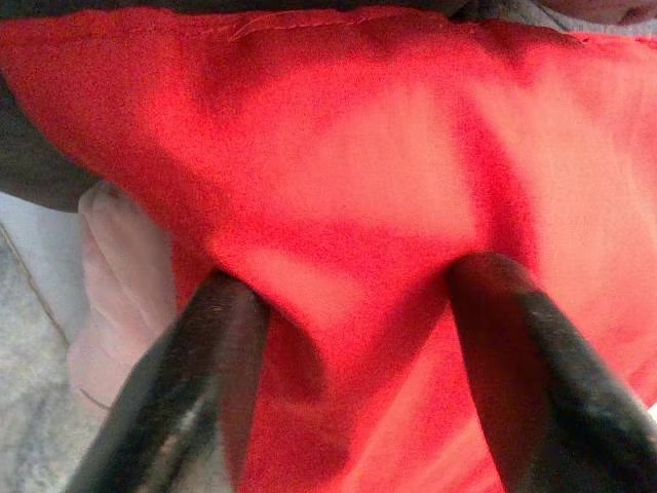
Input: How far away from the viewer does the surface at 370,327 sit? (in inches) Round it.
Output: The surface at 370,327 lies at roughly 4 inches from the camera.
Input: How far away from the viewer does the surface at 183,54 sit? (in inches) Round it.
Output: The surface at 183,54 lies at roughly 3 inches from the camera.
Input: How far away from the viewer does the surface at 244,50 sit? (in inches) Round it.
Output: The surface at 244,50 lies at roughly 3 inches from the camera.
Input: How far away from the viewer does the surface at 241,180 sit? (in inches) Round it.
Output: The surface at 241,180 lies at roughly 3 inches from the camera.
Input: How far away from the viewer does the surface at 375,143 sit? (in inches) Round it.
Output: The surface at 375,143 lies at roughly 3 inches from the camera.
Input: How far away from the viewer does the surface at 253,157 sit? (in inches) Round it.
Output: The surface at 253,157 lies at roughly 3 inches from the camera.
